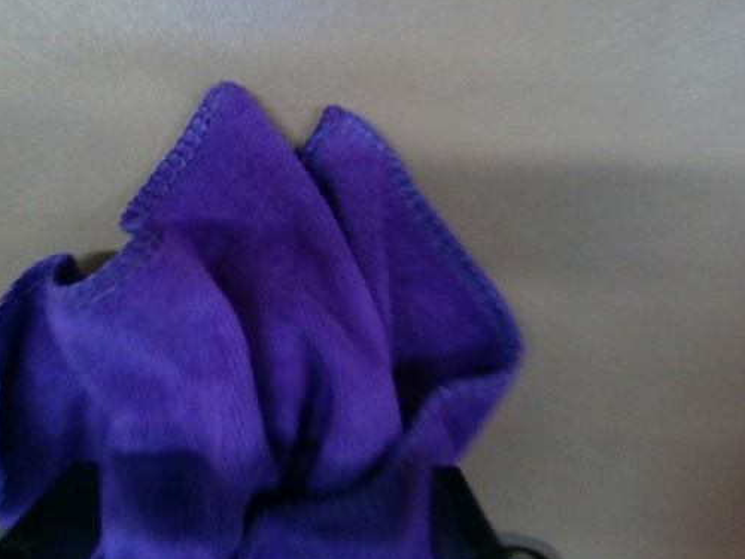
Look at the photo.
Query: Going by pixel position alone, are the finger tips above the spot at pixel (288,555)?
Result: yes
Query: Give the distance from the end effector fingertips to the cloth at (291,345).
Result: 0.046 m
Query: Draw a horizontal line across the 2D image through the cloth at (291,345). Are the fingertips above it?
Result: no
